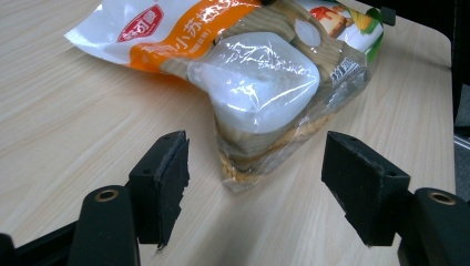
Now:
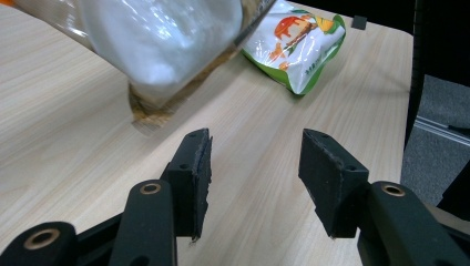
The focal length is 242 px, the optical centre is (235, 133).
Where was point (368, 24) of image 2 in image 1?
[398, 19]
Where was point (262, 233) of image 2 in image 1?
out of view
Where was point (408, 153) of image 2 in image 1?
hidden
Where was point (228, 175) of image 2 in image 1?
[244, 230]
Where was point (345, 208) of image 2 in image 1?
on the gripper
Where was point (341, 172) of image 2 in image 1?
on the gripper
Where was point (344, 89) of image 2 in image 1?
[378, 104]
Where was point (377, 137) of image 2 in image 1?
[423, 174]
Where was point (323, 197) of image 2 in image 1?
on the gripper
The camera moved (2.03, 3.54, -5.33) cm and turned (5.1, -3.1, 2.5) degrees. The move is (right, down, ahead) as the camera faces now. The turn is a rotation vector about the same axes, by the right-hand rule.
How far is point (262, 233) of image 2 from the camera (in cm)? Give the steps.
Same point in image 1: out of view, so can't triangulate
Depth ≈ 15.8 cm
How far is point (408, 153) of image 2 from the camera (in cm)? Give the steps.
Same point in image 1: hidden, so can't triangulate
Depth ≈ 101.7 cm
